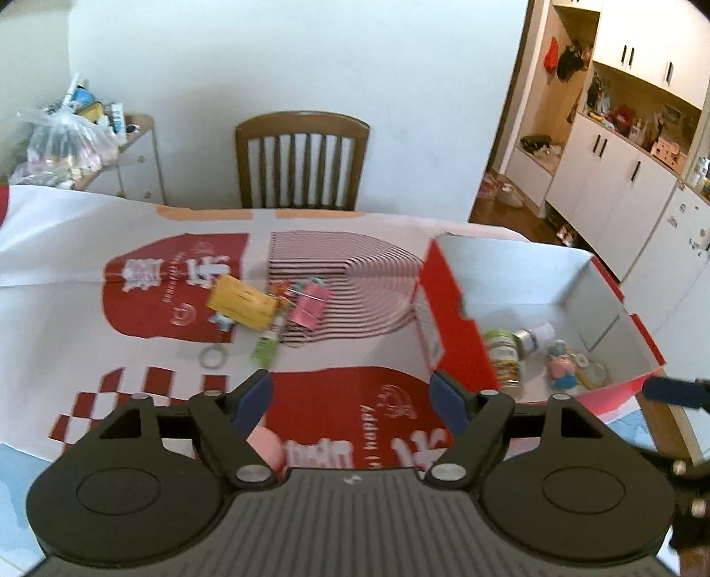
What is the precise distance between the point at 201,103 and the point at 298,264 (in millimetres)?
873

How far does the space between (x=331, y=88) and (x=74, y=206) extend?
0.847 metres

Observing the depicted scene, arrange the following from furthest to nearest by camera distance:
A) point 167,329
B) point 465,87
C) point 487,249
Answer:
point 465,87, point 487,249, point 167,329

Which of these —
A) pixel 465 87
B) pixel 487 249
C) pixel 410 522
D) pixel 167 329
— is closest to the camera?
pixel 410 522

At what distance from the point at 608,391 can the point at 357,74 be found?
1.091 metres

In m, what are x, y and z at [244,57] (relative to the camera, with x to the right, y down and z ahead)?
(-0.340, -0.758, 0.822)

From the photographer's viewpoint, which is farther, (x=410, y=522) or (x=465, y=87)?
(x=465, y=87)

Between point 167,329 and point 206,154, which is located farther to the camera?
point 206,154

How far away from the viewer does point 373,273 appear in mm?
455

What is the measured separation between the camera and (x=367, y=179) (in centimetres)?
121.2

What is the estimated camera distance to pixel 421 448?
0.292m

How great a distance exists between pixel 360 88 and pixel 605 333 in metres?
1.007

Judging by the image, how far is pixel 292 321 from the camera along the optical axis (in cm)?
38.5

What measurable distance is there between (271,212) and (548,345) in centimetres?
47.8

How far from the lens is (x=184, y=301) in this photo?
0.385 metres

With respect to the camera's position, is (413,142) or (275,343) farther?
(413,142)

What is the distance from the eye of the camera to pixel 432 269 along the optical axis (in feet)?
1.181

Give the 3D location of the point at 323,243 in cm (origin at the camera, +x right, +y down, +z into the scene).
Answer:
(-4.3, -8.0, 49.8)

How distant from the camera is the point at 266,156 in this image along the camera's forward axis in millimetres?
1055

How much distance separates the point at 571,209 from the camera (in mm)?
1997

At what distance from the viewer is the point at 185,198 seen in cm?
113.2

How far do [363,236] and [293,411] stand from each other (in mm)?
314

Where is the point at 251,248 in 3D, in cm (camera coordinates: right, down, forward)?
(-14.6, -6.9, 46.7)
